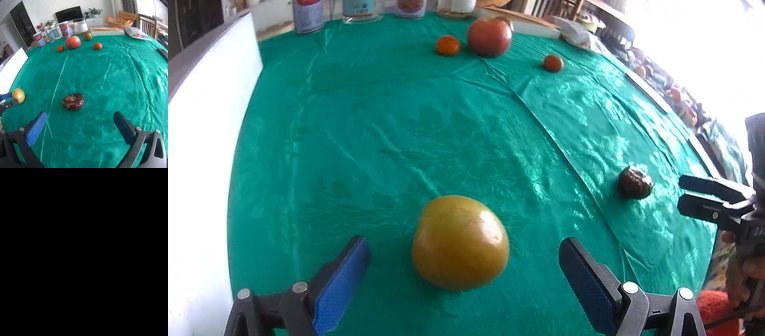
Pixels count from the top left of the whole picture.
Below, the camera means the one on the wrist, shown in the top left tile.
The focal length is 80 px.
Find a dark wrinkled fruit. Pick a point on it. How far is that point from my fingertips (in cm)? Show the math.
Where the fingertips would meet: pixel (80, 110), depth ≈ 12.9 cm
Dark wrinkled fruit: pixel (73, 101), depth ≈ 15.2 cm
Forward = object depth - fingertip depth = 15.2 - 12.9 = 2.3 cm
Right of the fingertips ≈ -1.3 cm
Down from the fingertips ≈ -1.2 cm
Total distance = √(forward² + right² + down²) = √(2.3² + (-1.3)² + (-1.2)²) = 2.9 cm
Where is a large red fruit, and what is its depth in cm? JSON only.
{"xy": [73, 42], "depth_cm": 29.6}
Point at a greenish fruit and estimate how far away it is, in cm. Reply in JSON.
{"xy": [88, 35], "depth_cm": 33.4}
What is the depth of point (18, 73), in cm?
36.3
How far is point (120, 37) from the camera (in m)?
0.336
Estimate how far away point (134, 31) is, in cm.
28.9
